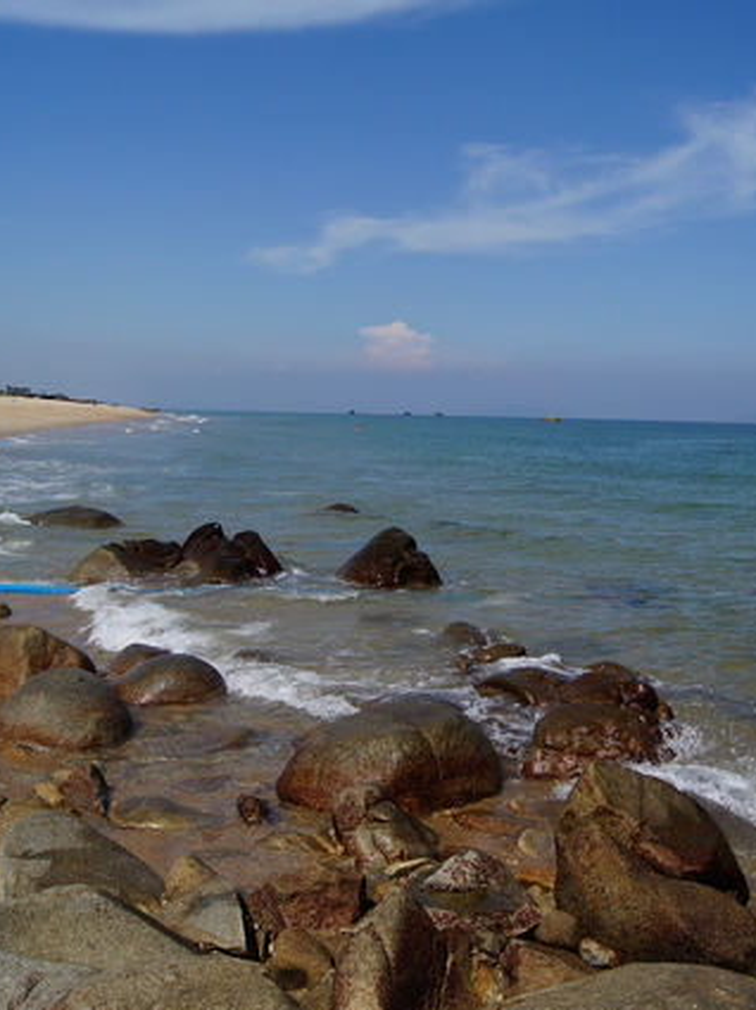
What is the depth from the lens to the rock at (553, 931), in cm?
447.6
